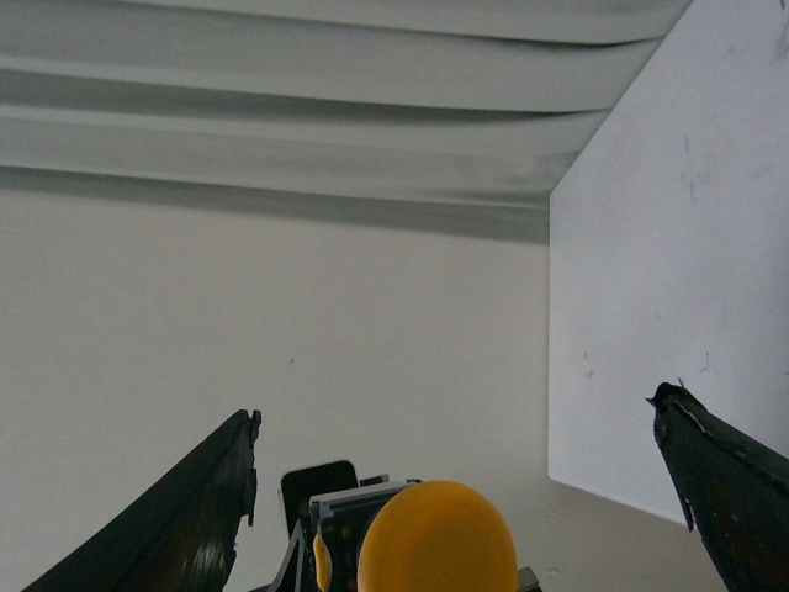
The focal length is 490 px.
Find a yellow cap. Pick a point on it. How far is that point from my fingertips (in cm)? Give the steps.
Where the fingertips would meet: at (433, 412), depth ≈ 10.0 cm
Yellow cap: at (439, 539), depth ≈ 9.6 cm
Forward = object depth - fingertip depth = 9.6 - 10.0 = -0.4 cm
Right of the fingertips ≈ 0.1 cm
Down from the fingertips ≈ 2.4 cm
Distance = √(forward² + right² + down²) = √((-0.4)² + 0.1² + 2.4²) = 2.4 cm
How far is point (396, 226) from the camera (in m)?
0.833
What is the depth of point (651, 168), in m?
0.522
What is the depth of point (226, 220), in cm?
81.9
